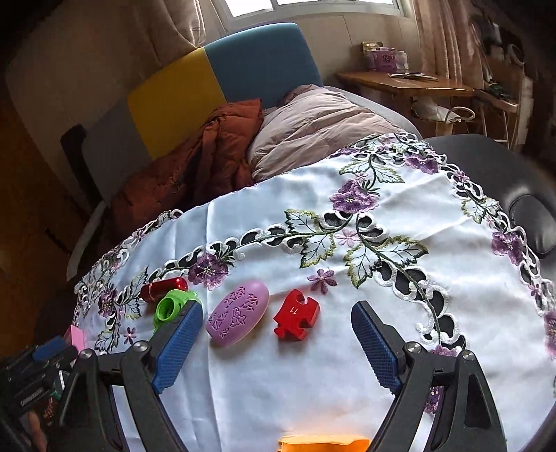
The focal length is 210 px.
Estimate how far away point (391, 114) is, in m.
0.422
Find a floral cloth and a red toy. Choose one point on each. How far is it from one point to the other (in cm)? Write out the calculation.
Floral cloth: at (385, 223), depth ~ 22.7 cm
Red toy: at (296, 316), depth ~ 18.3 cm
Difference across the image ~ 14.0 cm
Depth difference = 22.7 - 18.3 = 4.4 cm
Total distance = sqrt(difference across the image**2 + depth difference**2) = sqrt(14.0**2 + 4.4**2) = 14.7 cm
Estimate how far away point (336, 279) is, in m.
0.207
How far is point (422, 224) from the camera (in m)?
0.208
